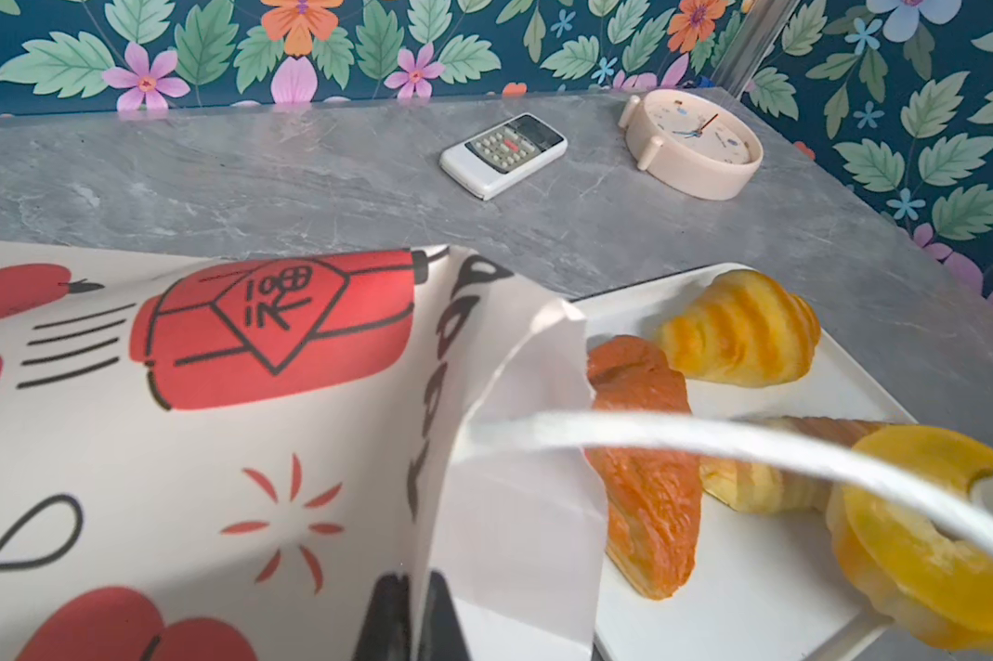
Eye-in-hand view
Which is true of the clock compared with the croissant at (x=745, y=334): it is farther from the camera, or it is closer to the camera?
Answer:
Farther
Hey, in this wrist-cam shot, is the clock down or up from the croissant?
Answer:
Up
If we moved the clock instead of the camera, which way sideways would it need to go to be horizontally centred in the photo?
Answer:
Left
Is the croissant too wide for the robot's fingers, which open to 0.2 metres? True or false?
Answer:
False
